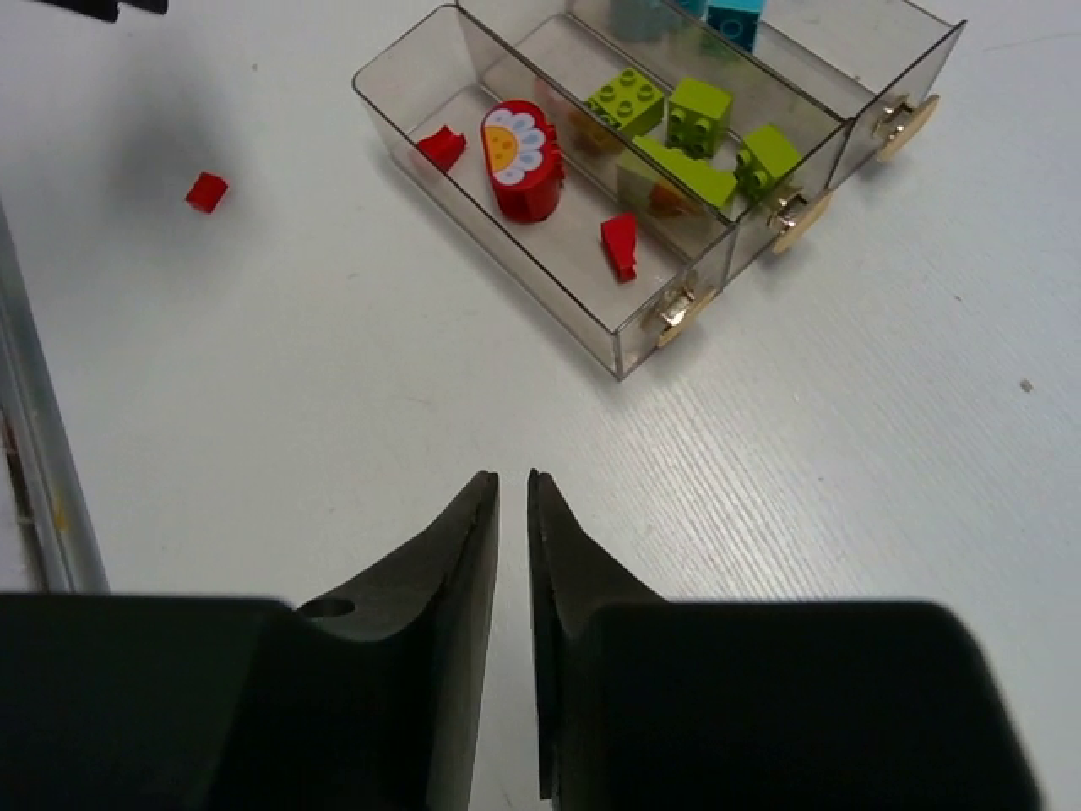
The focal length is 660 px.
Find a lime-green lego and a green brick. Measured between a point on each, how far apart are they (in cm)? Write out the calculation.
Lime-green lego: at (700, 108), depth ≈ 36.6 cm
Green brick: at (629, 102), depth ≈ 38.6 cm
Gap across the image ≈ 3.9 cm
Depth gap = 38.6 − 36.6 = 2.0 cm
Straight-line distance = √(gap across the image² + depth gap²) = √(3.9² + 2.0²) = 4.4 cm
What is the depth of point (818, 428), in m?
0.339
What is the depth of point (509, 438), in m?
0.362
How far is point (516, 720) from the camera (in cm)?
31.9
